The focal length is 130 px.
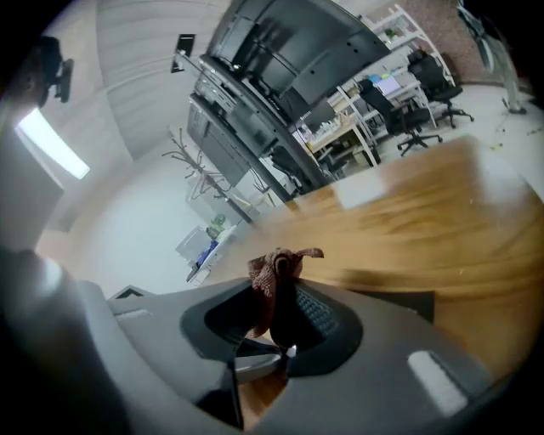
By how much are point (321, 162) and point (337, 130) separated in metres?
0.73

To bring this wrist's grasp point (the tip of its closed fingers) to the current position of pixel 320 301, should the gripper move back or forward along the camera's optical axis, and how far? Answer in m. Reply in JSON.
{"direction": "back", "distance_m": 0.042}

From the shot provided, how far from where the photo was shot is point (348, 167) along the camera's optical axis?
2112mm

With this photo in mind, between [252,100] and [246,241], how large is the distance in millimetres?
587

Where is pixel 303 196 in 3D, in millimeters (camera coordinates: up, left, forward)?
(78, -117, 521)

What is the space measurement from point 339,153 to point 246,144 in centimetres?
268.9

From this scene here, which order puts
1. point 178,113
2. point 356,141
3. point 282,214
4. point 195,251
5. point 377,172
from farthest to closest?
point 356,141
point 178,113
point 195,251
point 282,214
point 377,172

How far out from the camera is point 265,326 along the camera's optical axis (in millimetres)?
82

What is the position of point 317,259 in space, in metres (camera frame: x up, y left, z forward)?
(-0.079, -0.077, 0.218)

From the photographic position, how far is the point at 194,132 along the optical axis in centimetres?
82.2

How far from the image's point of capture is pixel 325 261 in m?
0.20

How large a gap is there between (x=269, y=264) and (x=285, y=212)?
1.437ft

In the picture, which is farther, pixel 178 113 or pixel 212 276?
pixel 178 113

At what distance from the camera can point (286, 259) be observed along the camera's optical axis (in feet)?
0.32

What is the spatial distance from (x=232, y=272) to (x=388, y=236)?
0.48m

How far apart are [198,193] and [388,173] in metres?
1.18

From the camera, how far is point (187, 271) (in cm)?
163.0

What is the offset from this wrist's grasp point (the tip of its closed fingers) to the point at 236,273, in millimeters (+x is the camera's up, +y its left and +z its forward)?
(-152, 126, 309)

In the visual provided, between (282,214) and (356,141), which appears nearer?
(282,214)

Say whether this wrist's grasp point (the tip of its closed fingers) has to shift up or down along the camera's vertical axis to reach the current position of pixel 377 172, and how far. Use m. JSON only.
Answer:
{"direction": "up", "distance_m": 0.160}

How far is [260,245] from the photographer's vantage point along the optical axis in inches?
18.04

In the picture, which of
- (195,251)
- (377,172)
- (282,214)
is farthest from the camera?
(195,251)

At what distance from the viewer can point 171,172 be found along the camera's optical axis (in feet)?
5.80

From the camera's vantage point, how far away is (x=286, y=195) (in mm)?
608

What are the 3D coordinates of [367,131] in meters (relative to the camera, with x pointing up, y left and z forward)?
(1.588, -1.744, 1.838)

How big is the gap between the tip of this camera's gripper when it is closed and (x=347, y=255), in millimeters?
138

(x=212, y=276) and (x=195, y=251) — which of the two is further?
(x=195, y=251)
